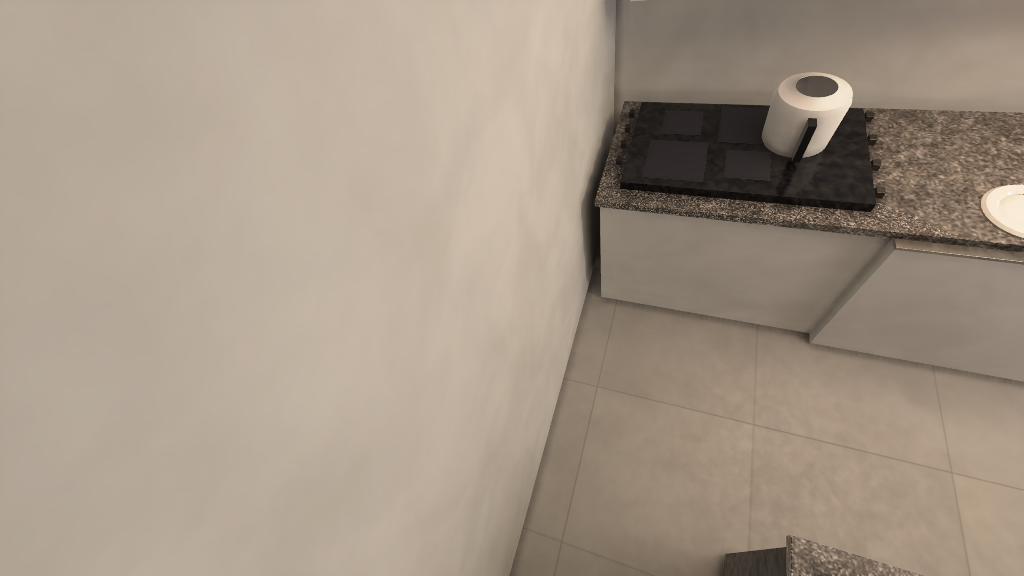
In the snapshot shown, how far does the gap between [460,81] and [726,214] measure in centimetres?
141.9

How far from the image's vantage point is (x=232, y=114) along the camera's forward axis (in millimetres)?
413

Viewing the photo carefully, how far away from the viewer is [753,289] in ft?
7.156

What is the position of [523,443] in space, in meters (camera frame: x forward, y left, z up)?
(1.808, -0.049, -0.663)

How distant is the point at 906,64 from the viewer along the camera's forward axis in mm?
1908

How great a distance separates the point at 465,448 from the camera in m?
1.166

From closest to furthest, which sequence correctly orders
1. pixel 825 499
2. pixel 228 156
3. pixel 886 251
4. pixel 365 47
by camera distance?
1. pixel 228 156
2. pixel 365 47
3. pixel 886 251
4. pixel 825 499

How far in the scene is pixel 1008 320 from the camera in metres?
1.749

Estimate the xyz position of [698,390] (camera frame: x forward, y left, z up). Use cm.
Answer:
(230.2, -101.3, -55.7)

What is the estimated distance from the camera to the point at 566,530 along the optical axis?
2.056 metres

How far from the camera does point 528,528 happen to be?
6.858ft

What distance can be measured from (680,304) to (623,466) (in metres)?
0.977

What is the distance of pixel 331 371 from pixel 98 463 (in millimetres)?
267

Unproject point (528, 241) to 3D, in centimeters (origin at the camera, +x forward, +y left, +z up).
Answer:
(138.7, -5.4, 15.2)

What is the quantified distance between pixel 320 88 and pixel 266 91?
0.252ft

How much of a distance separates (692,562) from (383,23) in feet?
7.521

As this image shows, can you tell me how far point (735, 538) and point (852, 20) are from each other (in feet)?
7.685

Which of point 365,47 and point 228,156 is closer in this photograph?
point 228,156

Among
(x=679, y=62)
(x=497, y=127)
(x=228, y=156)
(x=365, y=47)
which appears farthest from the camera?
(x=679, y=62)

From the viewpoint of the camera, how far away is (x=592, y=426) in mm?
2299

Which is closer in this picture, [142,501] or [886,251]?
[142,501]

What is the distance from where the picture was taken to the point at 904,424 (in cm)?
204.2
